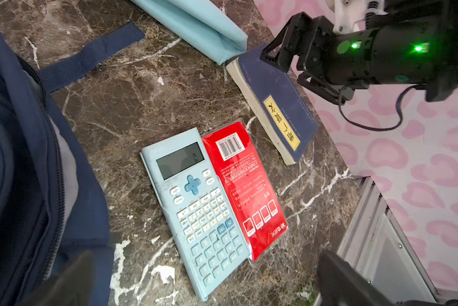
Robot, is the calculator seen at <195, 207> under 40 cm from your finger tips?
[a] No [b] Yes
[b]
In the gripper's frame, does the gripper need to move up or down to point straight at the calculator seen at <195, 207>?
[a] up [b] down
[b]
